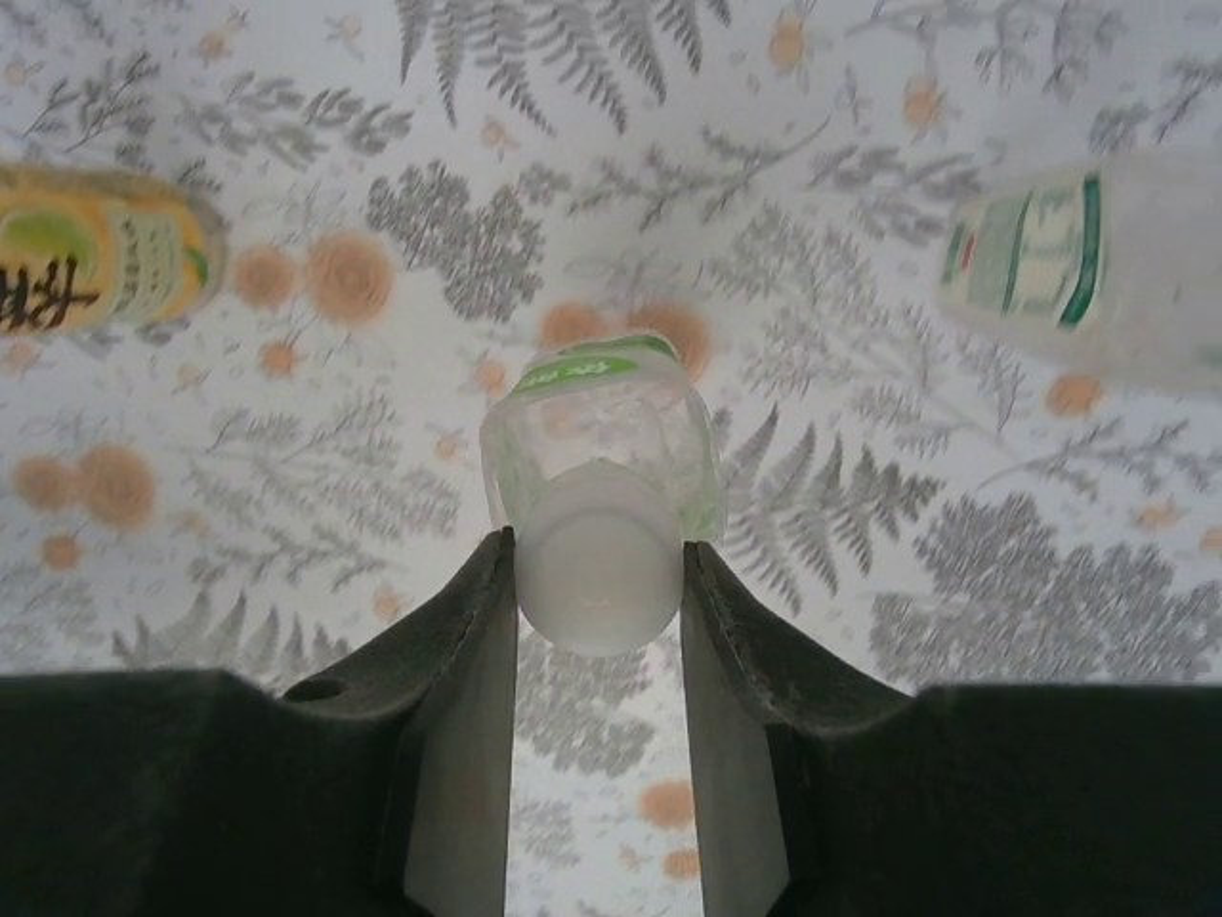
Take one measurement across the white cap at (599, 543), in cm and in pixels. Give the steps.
Actual size ≈ 3.7 cm
Opposite edges: (599, 461), (599, 656)
Apparent size = 656 - 461 = 195 px
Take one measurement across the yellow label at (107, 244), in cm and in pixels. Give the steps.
Actual size ≈ 5.7 cm
Opposite edges: (107, 174), (107, 319)
Apparent size = 319 - 174 = 145 px
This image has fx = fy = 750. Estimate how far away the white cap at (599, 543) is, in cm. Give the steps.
Distance from the camera = focal length * actual size / apparent size = 750 * 3.7 / 195 = 14.2 cm
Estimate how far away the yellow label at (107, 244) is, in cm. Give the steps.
Distance from the camera = focal length * actual size / apparent size = 750 * 5.7 / 145 = 29.5 cm
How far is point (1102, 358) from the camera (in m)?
0.19
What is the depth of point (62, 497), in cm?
39.2
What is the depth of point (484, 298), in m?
0.34
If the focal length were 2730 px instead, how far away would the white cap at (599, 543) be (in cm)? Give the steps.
Distance from the camera = focal length * actual size / apparent size = 2730 * 3.7 / 195 = 51.8 cm
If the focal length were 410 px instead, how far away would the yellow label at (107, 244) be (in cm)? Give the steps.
Distance from the camera = focal length * actual size / apparent size = 410 * 5.7 / 145 = 16.1 cm
